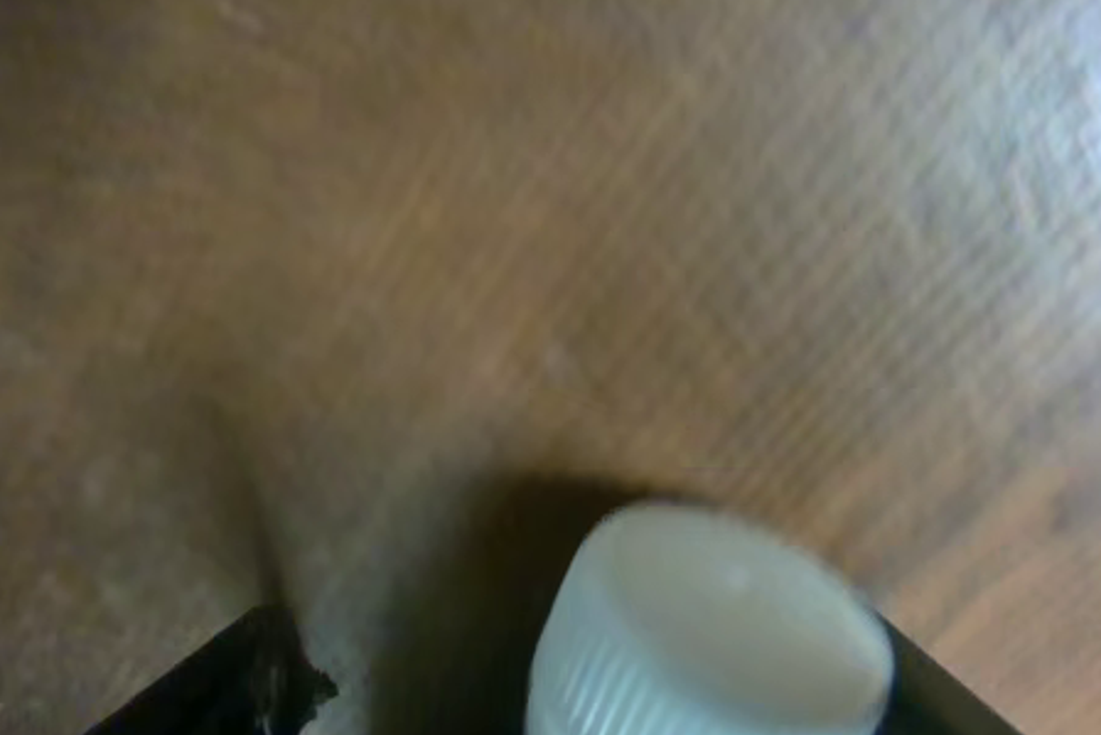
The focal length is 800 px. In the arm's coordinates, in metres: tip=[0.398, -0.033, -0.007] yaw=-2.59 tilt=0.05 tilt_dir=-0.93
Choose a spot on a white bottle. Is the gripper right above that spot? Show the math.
White bottle: at (711, 679)
Where the gripper would land: (519, 631)
Error right in the picture ≈ 0.017 m
Error up in the picture ≈ 0.013 m, ignoring height (the point only appears below the landing spot because of the viewpoint)
Picture right, in the arm's axes = (cos(yaw), sin(yaw)) = (cos(-2.59), sin(-2.59)) = (-0.852, -0.524)
Picture up, in the arm's axes = (-sin(yaw), cos(yaw)) = (0.524, -0.852)
Move = error right · picture right + error up · picture up = 0.017 · (-0.852, -0.524) + 0.013 · (0.524, -0.852) = (-0.008, -0.020) m
Goal = tip + move = (0.398, -0.033) + (-0.008, -0.020) = (0.390, -0.053) m
Distance to move = √((-0.008)² + (-0.020)²) = 0.022 m
Lined up (within 0.02 m)? 0.022 ≥ 0.02, so no
